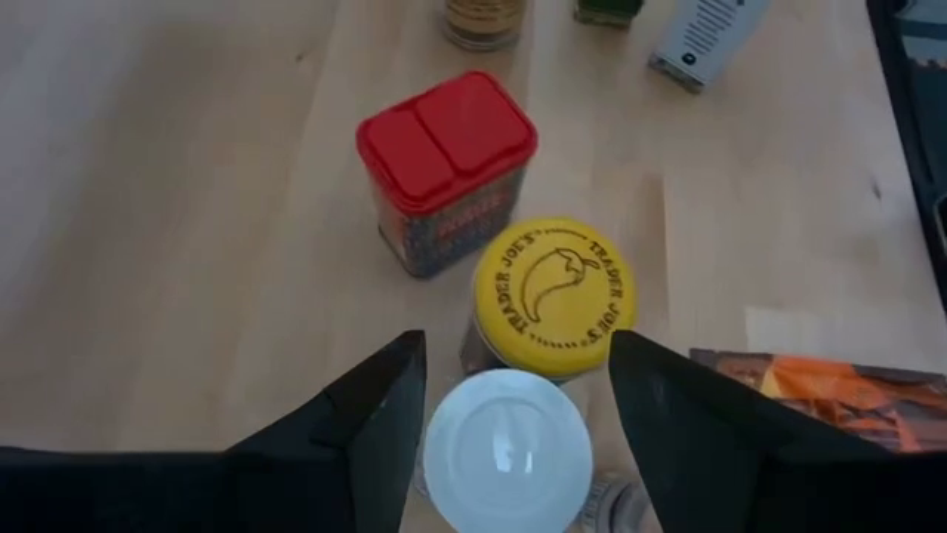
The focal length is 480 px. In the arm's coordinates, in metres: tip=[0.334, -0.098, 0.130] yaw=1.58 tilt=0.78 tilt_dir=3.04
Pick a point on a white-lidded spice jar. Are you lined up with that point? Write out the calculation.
White-lidded spice jar: at (508, 453)
Where the gripper would land if lowered straight down: (504, 376)
Error right in the picture ≈ 0.001 m
Error up in the picture ≈ -0.020 m
Picture right, in the arm's axes = (cos(yaw), sin(yaw)) = (cos(1.58), sin(1.58)) = (-0.009, 1.000)
Picture up, in the arm's axes = (-sin(yaw), cos(yaw)) = (-1.000, -0.009)
Move = error right * picture right + error up * picture up = 0.001 * (-0.009, 1.000) + (-0.020) * (-1.000, -0.009) = (0.020, 0.001) m
New position = tip + move = (0.334, -0.098) + (0.020, 0.001) = (0.354, -0.097) m
Length of the move = sqrt(0.020^2 + 0.001^2) = 0.02002 m
Lined up (within 0.02 m)? 0.02002 >= 0.02, so no
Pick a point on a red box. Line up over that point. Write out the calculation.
Red box: at (444, 168)
Where the gripper would land if lowered straight down: (504, 376)
Error right in the picture ≈ -0.017 m
Error up in the picture ≈ 0.082 m
Picture right, in the arm's axes = (cos(yaw), sin(yaw)) = (cos(1.58), sin(1.58)) = (-0.009, 1.000)
Picture up, in the arm's axes = (-sin(yaw), cos(yaw)) = (-1.000, -0.009)
Move = error right * picture right + error up * picture up = -0.017 * (-0.009, 1.000) + 0.082 * (-1.000, -0.009) = (-0.082, -0.018) m
New position = tip + move = (0.334, -0.098) + (-0.082, -0.018) = (0.252, -0.116) m
Length of the move = sqrt((-0.082)^2 + (-0.018)^2) = 0.084 m
Lined up before the move (within 0.02 m)? 0.084 >= 0.02, so no
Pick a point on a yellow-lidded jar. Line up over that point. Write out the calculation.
Yellow-lidded jar: at (554, 293)
Where the gripper would land if lowered straight down: (504, 376)
Error right in the picture ≈ 0.015 m
Error up in the picture ≈ 0.024 m
Picture right, in the arm's axes = (cos(yaw), sin(yaw)) = (cos(1.58), sin(1.58)) = (-0.009, 1.000)
Picture up, in the arm's axes = (-sin(yaw), cos(yaw)) = (-1.000, -0.009)
Move = error right * picture right + error up * picture up = 0.015 * (-0.009, 1.000) + 0.024 * (-1.000, -0.009) = (-0.024, 0.015) m
New position = tip + move = (0.334, -0.098) + (-0.024, 0.015) = (0.310, -0.083) m
Length of the move = sqrt((-0.024)^2 + 0.015^2) = 0.028 m
Lined up before the move (within 0.02 m)? 0.028 >= 0.02, so no
